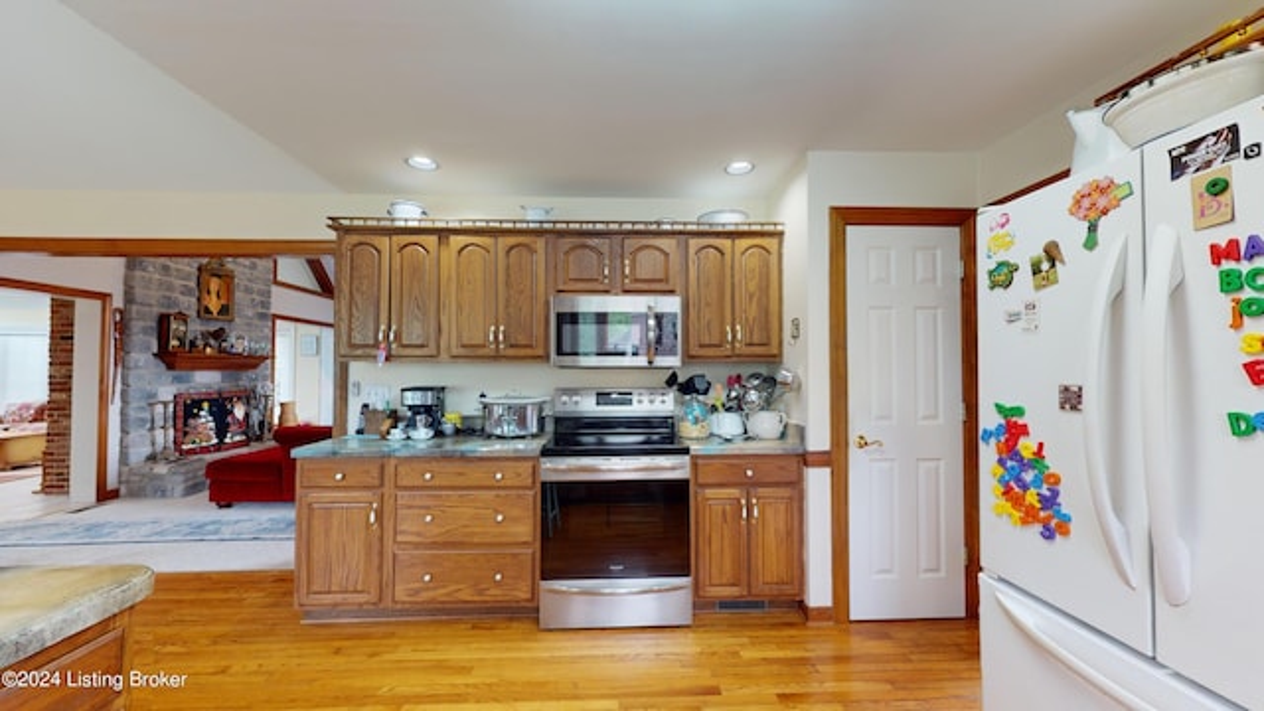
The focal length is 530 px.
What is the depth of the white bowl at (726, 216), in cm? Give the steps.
Endpoints: (697, 217), (749, 217)
Real span ≈ 30.9 cm
Span in the image = 749 − 697 = 52 px
Distance = focal length × real span / span in the image = 530 × 30.9 / 52 = 314.9 cm
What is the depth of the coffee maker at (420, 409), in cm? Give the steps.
Endpoints: (436, 385), (436, 432)
Real span ≈ 28.0 cm
Span in the image = 432 − 385 = 47 px
Distance = focal length × real span / span in the image = 530 × 28.0 / 47 = 315.7 cm
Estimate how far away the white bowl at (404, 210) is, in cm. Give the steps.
Endpoints: (387, 209), (427, 212)
Real span ≈ 23.3 cm
Span in the image = √((427 − 387)² + (212 − 209)²) = 40 px
Distance = focal length × real span / span in the image = 530 × 23.3 / 40 = 308.7 cm
